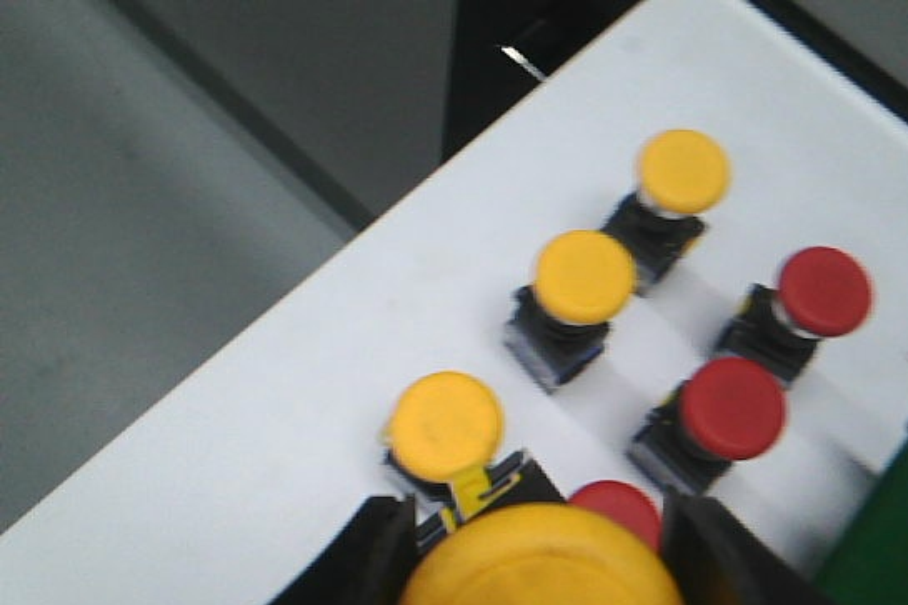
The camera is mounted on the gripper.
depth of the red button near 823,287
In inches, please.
Around 12.3 inches
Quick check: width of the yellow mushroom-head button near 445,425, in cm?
Around 3.9 centimeters
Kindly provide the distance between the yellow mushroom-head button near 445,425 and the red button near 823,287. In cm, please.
Around 15.3 centimeters
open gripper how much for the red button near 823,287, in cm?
Around 3.5 centimeters
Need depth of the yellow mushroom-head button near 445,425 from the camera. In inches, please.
Around 10.7 inches
